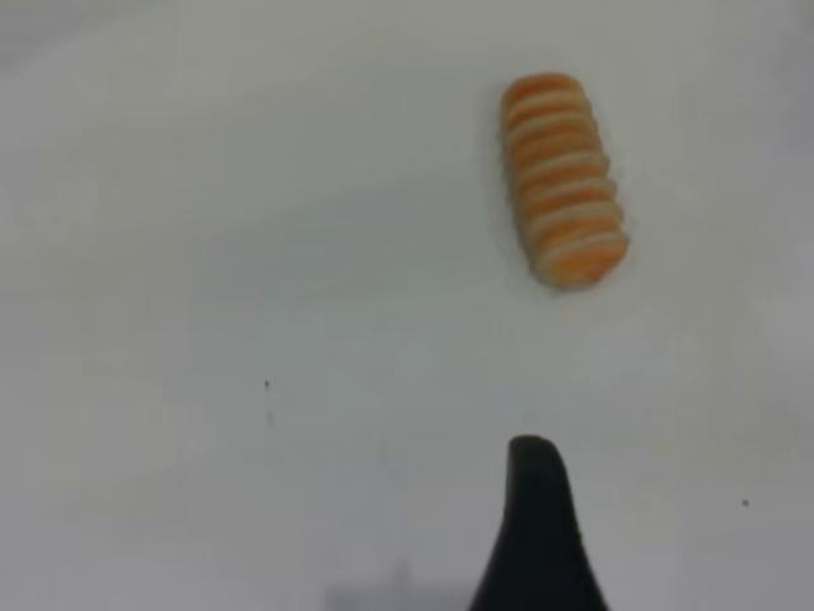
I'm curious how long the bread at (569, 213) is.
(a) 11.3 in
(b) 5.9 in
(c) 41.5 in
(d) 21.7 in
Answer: b
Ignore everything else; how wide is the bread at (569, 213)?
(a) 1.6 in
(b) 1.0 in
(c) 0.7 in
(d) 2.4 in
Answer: d
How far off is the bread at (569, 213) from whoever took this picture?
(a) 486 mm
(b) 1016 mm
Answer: a
